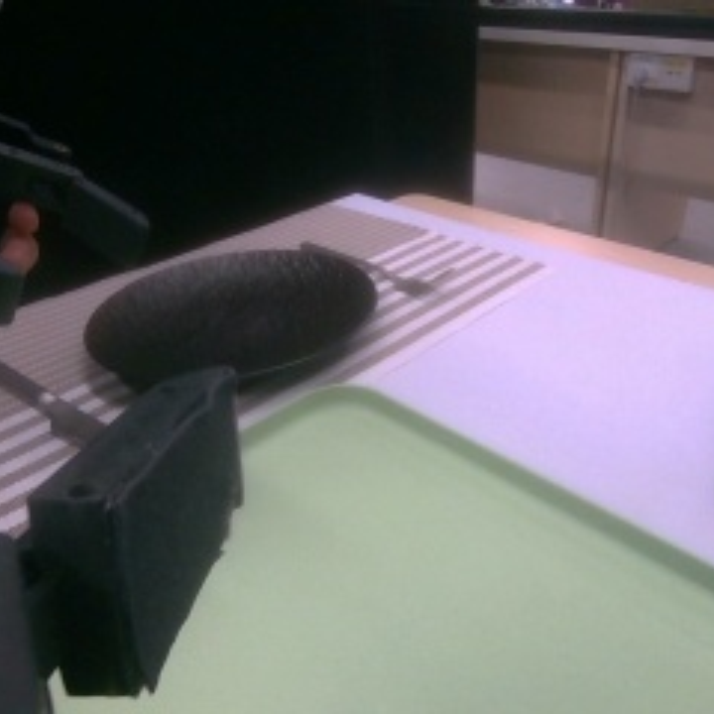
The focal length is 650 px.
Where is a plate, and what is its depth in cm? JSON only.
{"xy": [233, 313], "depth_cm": 50.6}
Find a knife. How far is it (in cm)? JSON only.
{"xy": [16, 391], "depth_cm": 43.1}
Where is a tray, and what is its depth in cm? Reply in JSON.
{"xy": [417, 566], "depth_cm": 29.9}
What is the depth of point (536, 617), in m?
0.276
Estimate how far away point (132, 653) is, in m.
0.071
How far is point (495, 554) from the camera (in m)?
0.305
